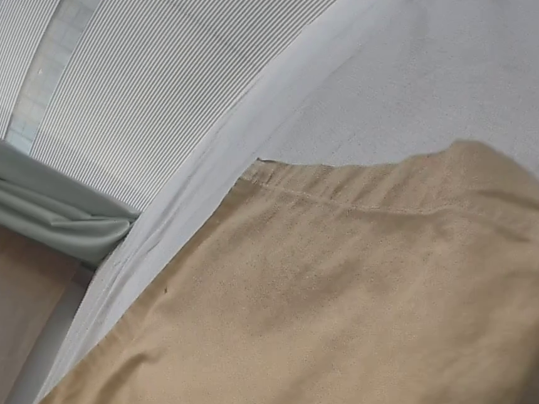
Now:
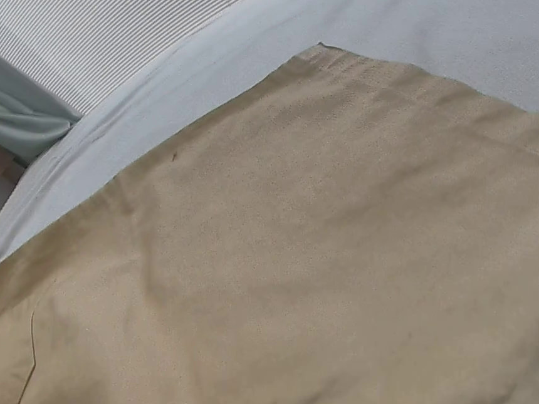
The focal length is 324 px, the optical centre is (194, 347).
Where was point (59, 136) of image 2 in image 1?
[120, 237]
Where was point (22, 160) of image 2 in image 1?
[90, 264]
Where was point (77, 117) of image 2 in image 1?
[135, 215]
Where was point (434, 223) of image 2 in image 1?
moved
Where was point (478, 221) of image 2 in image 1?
moved
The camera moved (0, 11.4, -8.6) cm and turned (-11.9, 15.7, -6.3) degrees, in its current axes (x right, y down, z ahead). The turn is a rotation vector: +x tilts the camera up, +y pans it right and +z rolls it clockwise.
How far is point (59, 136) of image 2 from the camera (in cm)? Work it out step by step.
Same point in image 1: (120, 237)
Lens distortion: too large to triangulate
Depth by eye ≈ 101.3 cm
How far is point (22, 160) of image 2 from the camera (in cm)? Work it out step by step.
Same point in image 1: (90, 264)
Lens distortion: too large to triangulate
Depth by eye ≈ 114.2 cm
